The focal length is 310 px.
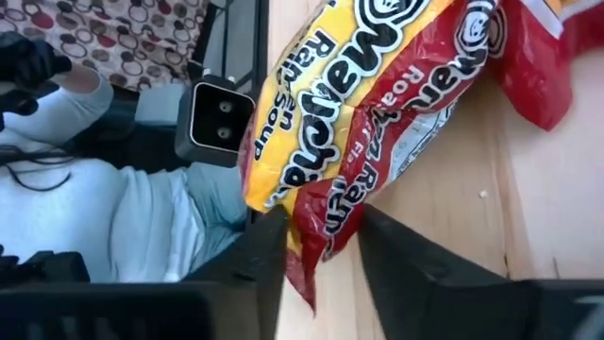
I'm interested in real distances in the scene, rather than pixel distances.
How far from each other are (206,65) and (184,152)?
8.395ft

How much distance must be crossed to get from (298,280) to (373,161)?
4.4 centimetres

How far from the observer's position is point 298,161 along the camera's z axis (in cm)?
9.1

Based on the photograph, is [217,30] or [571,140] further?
[217,30]

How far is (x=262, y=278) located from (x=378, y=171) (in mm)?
48

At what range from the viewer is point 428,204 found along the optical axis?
11.8 centimetres

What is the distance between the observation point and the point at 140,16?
2.144 meters

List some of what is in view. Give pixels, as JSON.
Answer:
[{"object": "light sleeve", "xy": [105, 208]}]

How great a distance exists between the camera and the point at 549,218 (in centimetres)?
9.0

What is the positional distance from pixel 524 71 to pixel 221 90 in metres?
0.161

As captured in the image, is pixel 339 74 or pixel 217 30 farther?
pixel 217 30

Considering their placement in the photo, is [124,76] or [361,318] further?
[124,76]

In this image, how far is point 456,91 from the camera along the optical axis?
8.3 centimetres

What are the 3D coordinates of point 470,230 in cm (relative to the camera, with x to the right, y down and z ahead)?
(5.8, 2.1, 10.5)

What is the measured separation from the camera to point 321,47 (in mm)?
86

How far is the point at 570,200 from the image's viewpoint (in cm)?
8.7

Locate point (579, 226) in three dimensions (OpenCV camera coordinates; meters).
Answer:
(0.078, 0.016, 0.085)

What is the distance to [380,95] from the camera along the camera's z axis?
84 mm
